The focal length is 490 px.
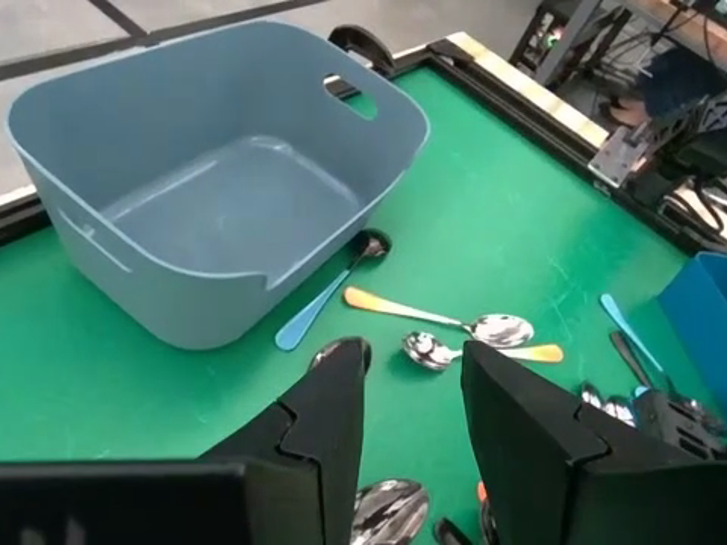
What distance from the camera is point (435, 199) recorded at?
541mm

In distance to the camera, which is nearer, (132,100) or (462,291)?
(132,100)

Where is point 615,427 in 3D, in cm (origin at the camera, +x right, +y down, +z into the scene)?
(3.4, 2.1, 6.6)

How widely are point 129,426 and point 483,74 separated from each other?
2.199 ft

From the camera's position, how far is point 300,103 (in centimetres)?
47.0

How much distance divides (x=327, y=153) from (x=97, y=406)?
299 mm

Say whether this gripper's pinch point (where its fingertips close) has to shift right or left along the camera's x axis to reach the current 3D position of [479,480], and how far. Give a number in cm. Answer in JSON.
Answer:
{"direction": "right", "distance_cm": 7.2}

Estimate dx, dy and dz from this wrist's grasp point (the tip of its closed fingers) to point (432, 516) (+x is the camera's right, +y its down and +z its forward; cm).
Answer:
(3.4, 14.2, 21.2)

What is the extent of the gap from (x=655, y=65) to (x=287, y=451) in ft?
8.150

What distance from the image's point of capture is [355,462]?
0.088m

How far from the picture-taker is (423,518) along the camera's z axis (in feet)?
0.965

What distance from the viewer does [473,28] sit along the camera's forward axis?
2.954m

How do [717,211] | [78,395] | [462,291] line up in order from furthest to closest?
[717,211], [462,291], [78,395]

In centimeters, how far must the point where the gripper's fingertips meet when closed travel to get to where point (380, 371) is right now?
27.6

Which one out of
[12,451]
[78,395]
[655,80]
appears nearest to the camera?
[12,451]

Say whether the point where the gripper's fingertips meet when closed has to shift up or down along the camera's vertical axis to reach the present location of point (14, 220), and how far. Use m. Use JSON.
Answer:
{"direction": "up", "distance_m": 0.057}

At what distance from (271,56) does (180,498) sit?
462 mm

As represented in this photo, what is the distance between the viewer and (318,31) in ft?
7.717

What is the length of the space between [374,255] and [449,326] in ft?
0.304

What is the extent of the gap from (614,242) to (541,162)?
14.5cm

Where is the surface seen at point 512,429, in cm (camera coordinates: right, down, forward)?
(2.3, 2.5, 7.6)

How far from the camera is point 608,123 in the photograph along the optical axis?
2196mm

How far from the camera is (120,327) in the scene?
1.108ft

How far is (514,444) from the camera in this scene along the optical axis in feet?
0.251

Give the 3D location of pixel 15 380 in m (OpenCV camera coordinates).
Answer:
(-0.211, 0.066, 0.296)

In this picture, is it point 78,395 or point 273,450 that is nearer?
point 273,450

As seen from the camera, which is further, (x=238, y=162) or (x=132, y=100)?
(x=238, y=162)
